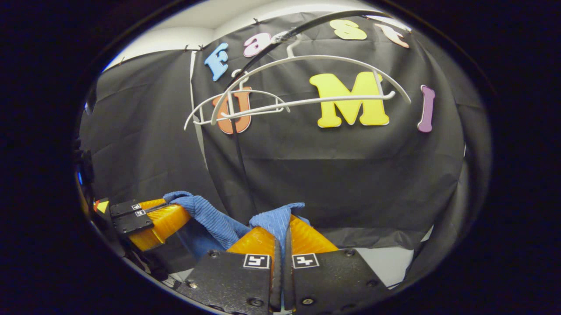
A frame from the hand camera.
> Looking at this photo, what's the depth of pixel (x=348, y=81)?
Around 49.3 cm
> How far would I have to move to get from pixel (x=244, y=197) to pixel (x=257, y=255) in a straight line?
Around 91.6 cm
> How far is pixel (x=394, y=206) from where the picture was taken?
Around 62.2 cm
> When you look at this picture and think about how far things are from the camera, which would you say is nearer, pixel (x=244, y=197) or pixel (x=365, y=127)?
Pixel (x=365, y=127)
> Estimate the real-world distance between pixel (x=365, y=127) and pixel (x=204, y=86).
Around 102.0 cm
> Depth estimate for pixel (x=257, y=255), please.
Around 6.2 cm
